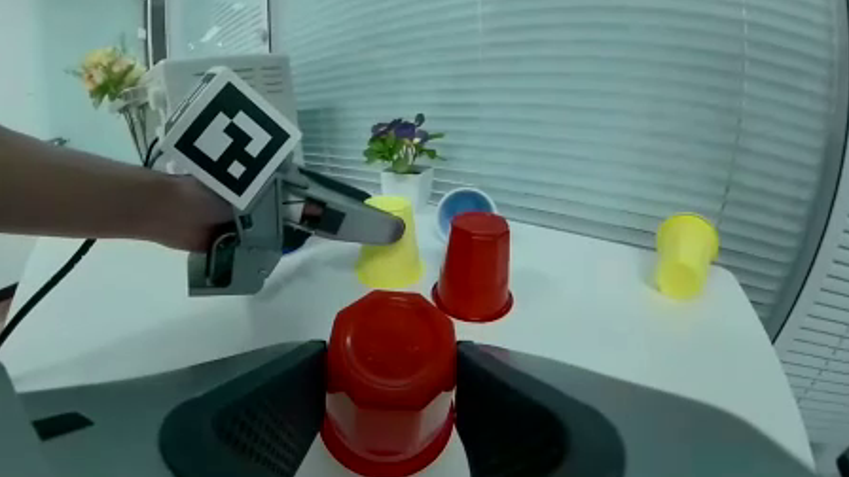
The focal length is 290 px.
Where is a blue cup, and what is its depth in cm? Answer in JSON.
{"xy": [467, 199], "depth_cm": 33.7}
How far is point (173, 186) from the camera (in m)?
0.165
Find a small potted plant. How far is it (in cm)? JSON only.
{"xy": [398, 141], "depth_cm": 40.4}
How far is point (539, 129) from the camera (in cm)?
37.6
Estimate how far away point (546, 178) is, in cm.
38.8
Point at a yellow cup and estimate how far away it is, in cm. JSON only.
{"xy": [385, 265], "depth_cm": 26.6}
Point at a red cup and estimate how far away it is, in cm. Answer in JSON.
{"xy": [474, 279], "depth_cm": 21.5}
